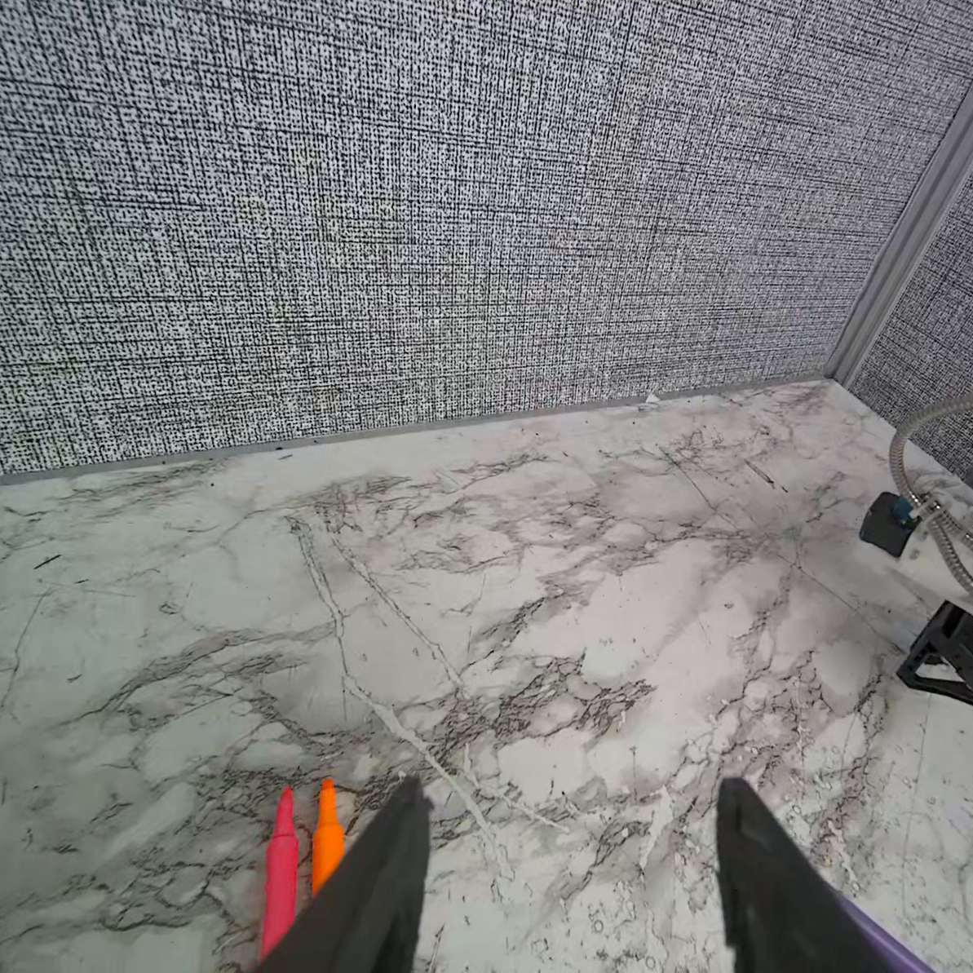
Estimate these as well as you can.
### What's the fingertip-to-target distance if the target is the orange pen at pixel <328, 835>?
25.4cm.

